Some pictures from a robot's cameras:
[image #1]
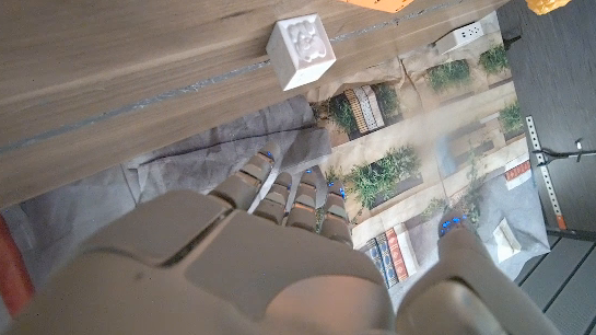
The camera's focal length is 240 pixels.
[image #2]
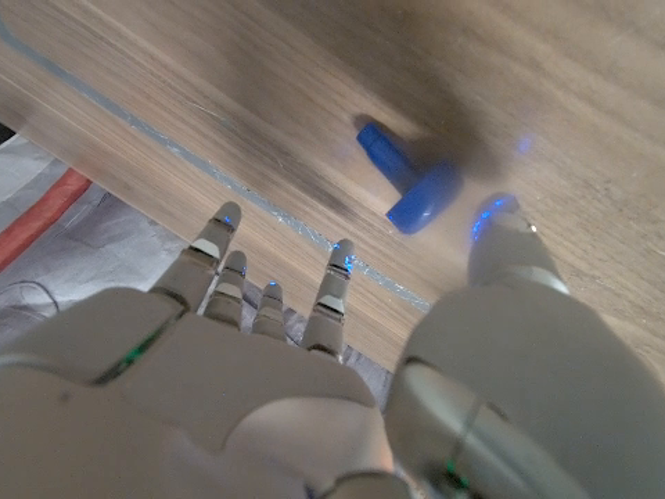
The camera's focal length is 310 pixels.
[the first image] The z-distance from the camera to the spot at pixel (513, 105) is 85 centimetres.
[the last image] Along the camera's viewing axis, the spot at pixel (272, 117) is 17 centimetres out.
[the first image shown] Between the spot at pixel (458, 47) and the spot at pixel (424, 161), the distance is 38 centimetres.
